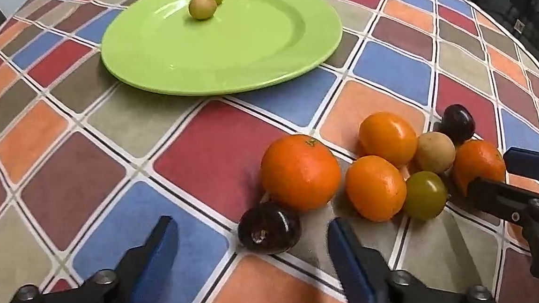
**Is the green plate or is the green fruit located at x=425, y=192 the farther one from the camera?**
The green plate.

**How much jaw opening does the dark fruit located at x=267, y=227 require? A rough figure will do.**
28 mm.

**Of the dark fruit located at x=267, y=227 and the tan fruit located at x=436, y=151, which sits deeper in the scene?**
The tan fruit.

